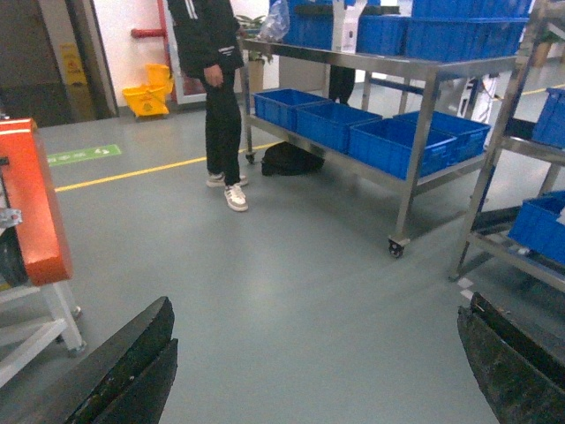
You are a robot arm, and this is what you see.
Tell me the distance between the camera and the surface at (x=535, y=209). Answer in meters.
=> 1.38
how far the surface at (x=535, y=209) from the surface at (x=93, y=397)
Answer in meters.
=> 1.64
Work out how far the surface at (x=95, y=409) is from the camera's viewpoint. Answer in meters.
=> 0.07
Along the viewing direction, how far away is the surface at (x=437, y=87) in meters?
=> 1.38
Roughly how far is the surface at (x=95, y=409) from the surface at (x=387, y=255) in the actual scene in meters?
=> 1.84
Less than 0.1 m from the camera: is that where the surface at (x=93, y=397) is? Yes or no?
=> yes
